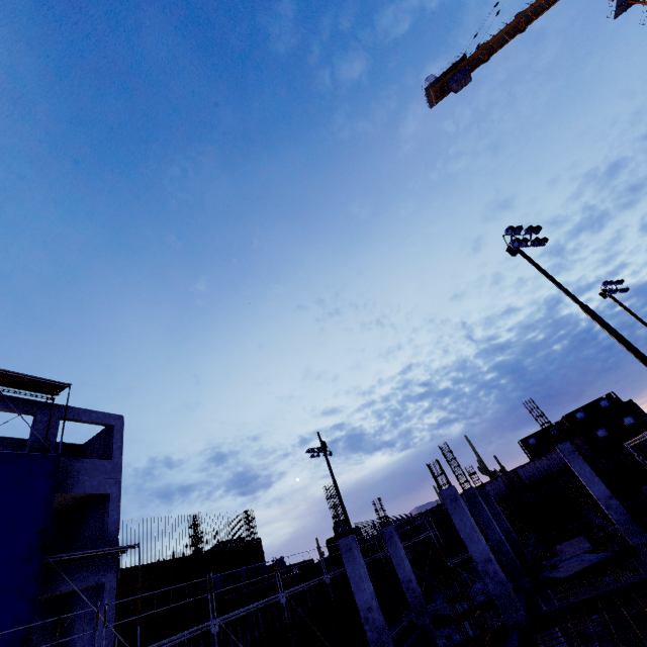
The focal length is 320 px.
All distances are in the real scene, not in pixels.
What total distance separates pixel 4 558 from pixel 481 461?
5335 cm

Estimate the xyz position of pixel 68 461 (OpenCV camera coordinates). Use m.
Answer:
(-13.20, 7.14, 16.73)

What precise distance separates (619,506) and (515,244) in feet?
44.1

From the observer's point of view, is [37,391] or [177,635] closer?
[177,635]

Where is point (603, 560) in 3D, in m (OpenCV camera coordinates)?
(11.62, 9.86, 13.45)

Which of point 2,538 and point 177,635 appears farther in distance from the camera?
point 2,538

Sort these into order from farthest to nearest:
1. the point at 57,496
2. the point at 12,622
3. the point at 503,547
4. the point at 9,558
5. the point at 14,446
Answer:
the point at 14,446, the point at 57,496, the point at 503,547, the point at 9,558, the point at 12,622

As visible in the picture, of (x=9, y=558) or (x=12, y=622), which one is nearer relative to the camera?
(x=12, y=622)

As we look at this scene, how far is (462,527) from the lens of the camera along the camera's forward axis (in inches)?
474

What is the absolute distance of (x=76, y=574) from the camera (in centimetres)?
1447

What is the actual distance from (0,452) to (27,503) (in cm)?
241

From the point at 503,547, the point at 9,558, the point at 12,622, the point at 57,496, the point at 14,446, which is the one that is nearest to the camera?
the point at 12,622

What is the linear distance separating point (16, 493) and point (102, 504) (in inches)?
237

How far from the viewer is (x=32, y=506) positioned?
13188 mm

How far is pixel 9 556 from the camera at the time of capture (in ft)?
38.9

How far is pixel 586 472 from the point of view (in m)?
14.5

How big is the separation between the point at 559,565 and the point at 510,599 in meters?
6.72

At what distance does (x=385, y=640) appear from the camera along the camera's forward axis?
474 inches

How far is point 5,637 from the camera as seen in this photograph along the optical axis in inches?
423

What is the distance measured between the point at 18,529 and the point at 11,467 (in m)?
2.44

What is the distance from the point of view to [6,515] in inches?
490

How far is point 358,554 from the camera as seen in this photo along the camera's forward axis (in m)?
13.8

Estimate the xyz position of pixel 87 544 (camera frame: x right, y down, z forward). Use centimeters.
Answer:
(-1125, 1052, 1541)
